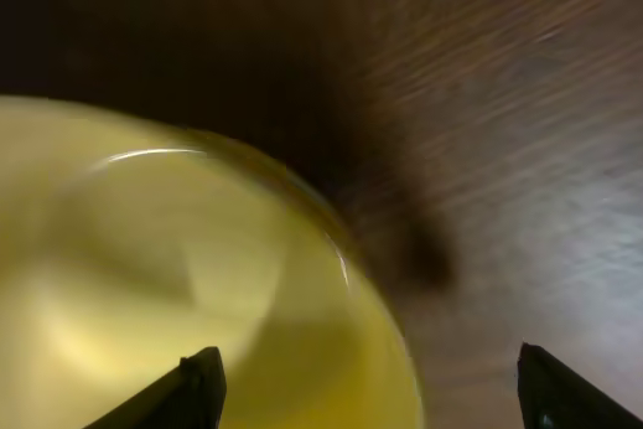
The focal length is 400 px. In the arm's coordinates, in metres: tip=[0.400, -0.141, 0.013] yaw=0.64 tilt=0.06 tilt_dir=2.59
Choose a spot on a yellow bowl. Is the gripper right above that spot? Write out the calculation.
Yellow bowl: at (105, 274)
Spot straight below the gripper: (363, 314)
Error right in the image ≈ -0.073 m
Error up in the image ≈ 0.011 m
Image right, in the arm's axes = (cos(yaw), sin(yaw)) = (cos(0.64), sin(0.64)) = (0.802, 0.597)
Image up, in the arm's axes = (-sin(yaw), cos(yaw)) = (-0.597, 0.802)
Move = error right × image right + error up × image up = -0.073 × (0.802, 0.597) + 0.011 × (-0.597, 0.802) = (-0.065, -0.035) m
New position = tip + move = (0.400, -0.141) + (-0.065, -0.035) = (0.335, -0.176) m
Distance to move = √((-0.065)² + (-0.035)²) = 0.074 m
Lined up (within 0.02 m)? 0.074 ≥ 0.02, so no
